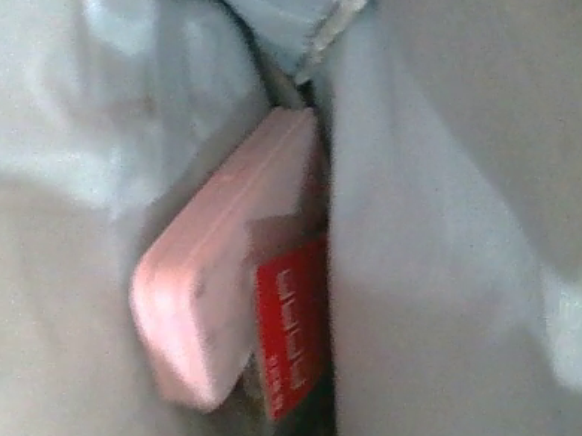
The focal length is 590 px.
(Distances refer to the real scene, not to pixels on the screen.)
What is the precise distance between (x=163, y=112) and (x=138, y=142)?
0.063 ft

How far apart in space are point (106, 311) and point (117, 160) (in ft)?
0.17

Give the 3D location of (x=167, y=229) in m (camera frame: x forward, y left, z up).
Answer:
(0.219, 0.046, -0.004)

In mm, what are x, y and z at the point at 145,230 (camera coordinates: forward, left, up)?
(207, 52, -5)

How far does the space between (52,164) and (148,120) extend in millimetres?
46

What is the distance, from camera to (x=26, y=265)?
0.547 ft

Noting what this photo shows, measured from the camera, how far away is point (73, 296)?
0.18 metres

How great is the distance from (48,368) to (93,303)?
1.01 inches

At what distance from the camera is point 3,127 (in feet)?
0.53

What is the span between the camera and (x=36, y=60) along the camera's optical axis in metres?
0.17

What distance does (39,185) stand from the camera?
17.2 cm

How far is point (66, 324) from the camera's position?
176 mm

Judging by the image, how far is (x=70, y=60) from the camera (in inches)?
7.22

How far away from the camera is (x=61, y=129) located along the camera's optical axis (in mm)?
178

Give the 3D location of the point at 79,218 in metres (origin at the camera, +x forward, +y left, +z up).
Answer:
(0.185, 0.068, 0.000)

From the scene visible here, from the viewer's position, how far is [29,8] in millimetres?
173
